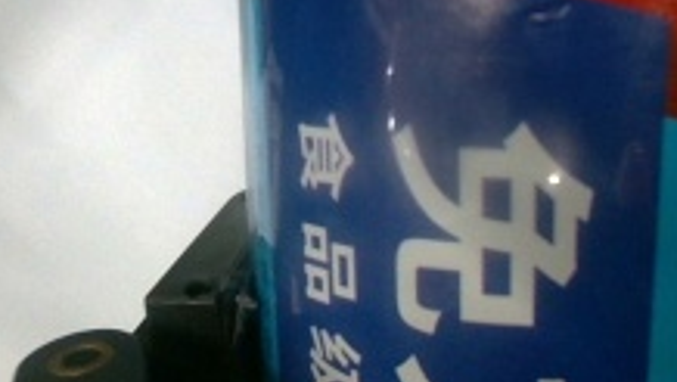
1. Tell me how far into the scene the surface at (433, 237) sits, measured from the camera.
50 millimeters.
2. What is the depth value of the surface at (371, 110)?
51 millimeters.
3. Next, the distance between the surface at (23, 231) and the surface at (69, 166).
26 millimeters.
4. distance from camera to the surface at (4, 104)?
237 millimeters.
